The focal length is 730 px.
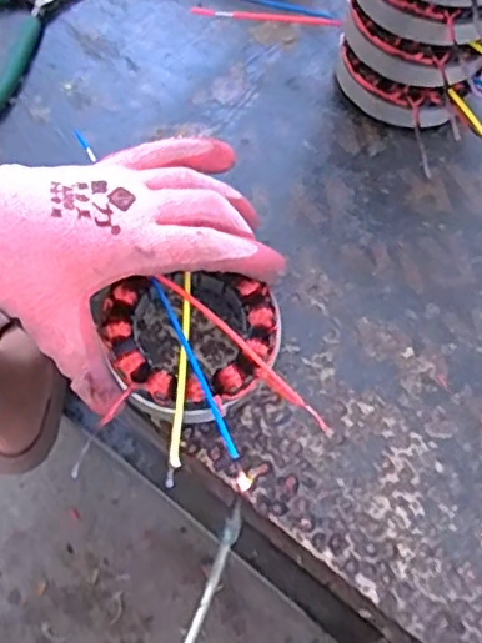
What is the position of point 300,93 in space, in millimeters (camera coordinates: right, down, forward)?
(38, -146, 450)

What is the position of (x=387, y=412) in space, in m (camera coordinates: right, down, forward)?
(0.073, 0.043, 0.379)

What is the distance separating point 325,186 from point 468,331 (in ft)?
0.373

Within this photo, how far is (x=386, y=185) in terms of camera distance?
0.427 metres

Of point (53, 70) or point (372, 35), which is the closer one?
point (372, 35)

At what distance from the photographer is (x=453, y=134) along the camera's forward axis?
444mm

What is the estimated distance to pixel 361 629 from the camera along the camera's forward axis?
2.353 feet

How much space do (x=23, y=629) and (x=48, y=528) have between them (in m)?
0.106

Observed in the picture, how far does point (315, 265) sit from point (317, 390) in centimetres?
7.1

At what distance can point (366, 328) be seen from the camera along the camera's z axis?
396 mm

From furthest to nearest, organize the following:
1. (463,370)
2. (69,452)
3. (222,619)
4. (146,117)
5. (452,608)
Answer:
(69,452) → (222,619) → (146,117) → (463,370) → (452,608)

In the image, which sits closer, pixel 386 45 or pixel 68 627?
pixel 386 45

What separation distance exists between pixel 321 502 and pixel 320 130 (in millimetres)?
217

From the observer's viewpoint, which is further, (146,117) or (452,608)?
(146,117)

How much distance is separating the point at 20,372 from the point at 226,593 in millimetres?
350

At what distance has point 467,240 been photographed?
16.42 inches

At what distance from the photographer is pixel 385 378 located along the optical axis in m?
0.386

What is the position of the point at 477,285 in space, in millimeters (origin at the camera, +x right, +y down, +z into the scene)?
(129, -22, 407)

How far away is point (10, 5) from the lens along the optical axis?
453 mm

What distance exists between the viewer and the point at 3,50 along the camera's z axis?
44.4 centimetres

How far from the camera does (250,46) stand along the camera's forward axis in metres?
0.460

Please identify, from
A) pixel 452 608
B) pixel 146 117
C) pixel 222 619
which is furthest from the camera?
pixel 222 619

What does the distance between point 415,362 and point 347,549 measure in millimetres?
99
